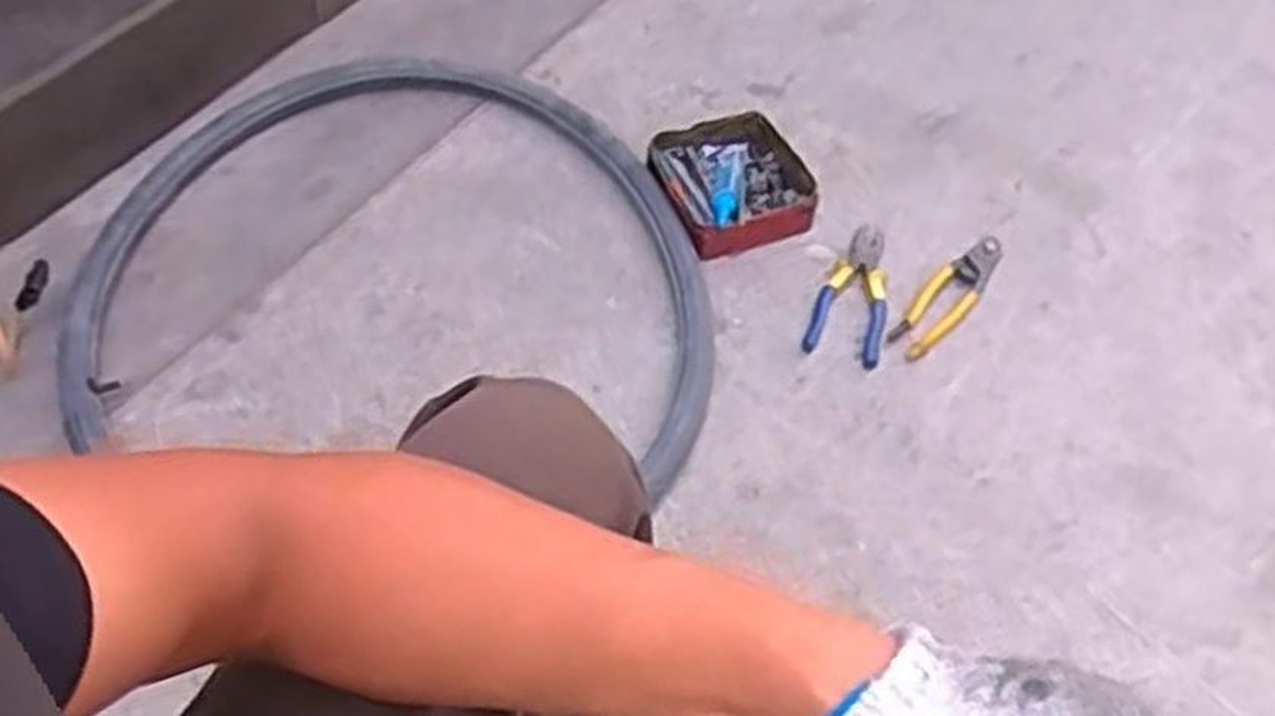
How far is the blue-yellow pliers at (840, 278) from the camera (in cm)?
130.7
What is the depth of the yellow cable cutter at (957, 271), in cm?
130.7
